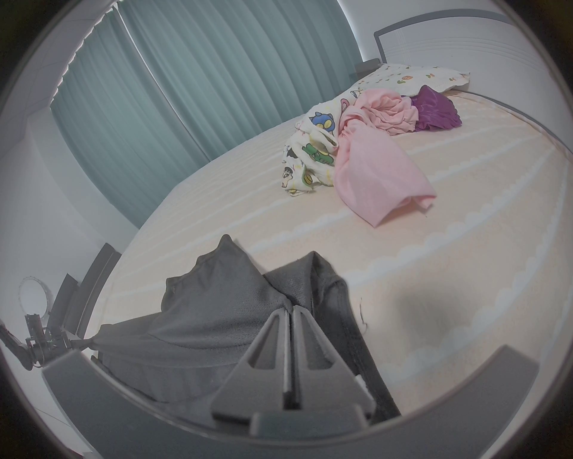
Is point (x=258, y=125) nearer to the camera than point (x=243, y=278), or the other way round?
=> point (x=243, y=278)
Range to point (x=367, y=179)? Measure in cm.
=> 14 cm
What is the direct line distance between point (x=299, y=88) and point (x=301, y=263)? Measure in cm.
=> 155 cm
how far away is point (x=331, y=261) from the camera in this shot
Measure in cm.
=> 14 cm
